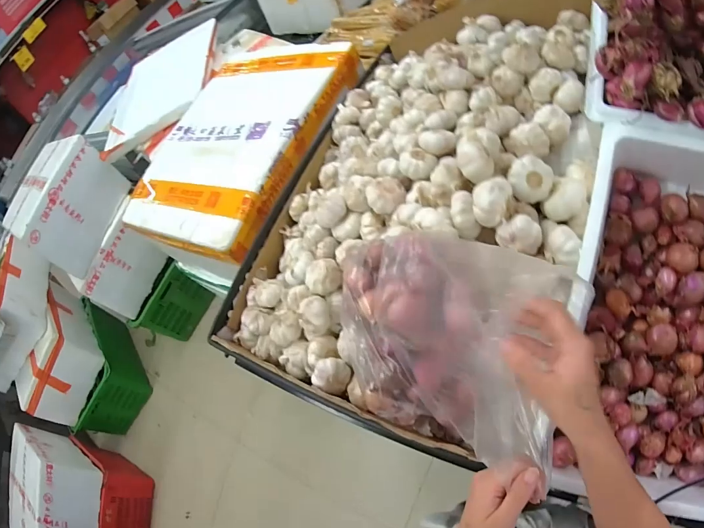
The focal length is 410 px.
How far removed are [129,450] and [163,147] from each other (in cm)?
181.8

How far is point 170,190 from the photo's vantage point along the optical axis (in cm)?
84.5

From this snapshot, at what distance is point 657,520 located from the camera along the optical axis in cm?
23.5

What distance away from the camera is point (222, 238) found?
0.694m

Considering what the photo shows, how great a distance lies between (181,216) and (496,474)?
0.728 m

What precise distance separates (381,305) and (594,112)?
0.320 metres

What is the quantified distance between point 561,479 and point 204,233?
2.213 feet

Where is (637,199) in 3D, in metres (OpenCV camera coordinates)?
(0.361, -0.091, 0.424)

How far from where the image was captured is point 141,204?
2.853 feet

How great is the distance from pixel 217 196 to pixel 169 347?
151.5 centimetres

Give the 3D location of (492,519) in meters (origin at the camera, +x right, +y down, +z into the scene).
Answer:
(0.100, 0.203, 0.259)

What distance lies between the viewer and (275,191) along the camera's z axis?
2.523ft

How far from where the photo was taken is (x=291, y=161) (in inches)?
30.75

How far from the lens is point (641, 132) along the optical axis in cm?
32.7

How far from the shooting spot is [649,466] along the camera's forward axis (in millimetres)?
332

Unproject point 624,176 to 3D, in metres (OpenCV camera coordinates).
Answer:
(0.334, -0.118, 0.416)

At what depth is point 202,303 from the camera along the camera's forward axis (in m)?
1.909
